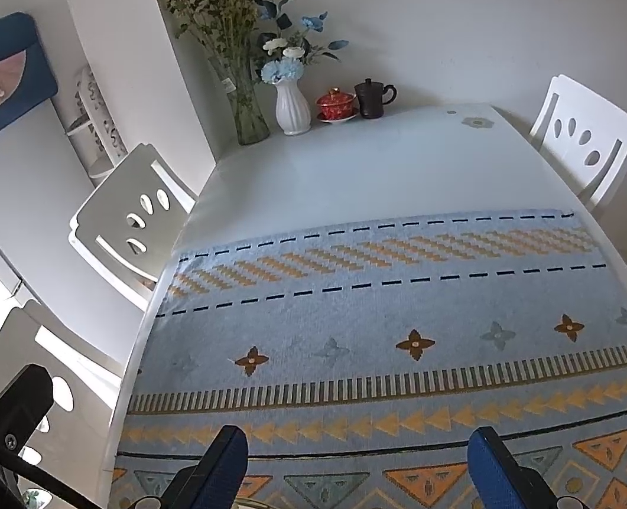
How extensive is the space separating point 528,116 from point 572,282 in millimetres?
803

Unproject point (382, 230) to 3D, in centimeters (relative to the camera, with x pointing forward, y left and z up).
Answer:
(57.1, -10.8, 3.9)

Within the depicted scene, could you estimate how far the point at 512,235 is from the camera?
0.51 m

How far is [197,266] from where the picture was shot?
616mm

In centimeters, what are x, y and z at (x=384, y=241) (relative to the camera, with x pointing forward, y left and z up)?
(55.1, -10.7, 2.2)

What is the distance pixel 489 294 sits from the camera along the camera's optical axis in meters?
0.43

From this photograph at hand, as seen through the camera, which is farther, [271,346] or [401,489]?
[271,346]

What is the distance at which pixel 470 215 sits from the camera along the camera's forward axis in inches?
22.04

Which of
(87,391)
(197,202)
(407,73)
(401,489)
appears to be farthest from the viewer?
(407,73)

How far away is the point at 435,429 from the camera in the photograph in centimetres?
31.7

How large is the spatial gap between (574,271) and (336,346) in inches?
14.08

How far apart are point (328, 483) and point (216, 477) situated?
0.889ft

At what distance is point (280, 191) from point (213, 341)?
367 mm

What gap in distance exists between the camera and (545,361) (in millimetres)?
338

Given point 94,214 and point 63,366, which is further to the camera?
point 94,214

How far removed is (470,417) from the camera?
12.43 inches

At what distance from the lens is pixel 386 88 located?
931 millimetres

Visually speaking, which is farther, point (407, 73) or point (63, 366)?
point (407, 73)

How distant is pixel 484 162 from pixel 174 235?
69.8 cm

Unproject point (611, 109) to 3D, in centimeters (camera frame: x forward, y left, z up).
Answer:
(52.3, -58.1, 34.9)

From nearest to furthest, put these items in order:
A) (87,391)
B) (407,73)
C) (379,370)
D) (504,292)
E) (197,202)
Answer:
(379,370)
(504,292)
(87,391)
(197,202)
(407,73)

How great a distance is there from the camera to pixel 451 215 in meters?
0.57

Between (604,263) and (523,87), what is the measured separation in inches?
29.37
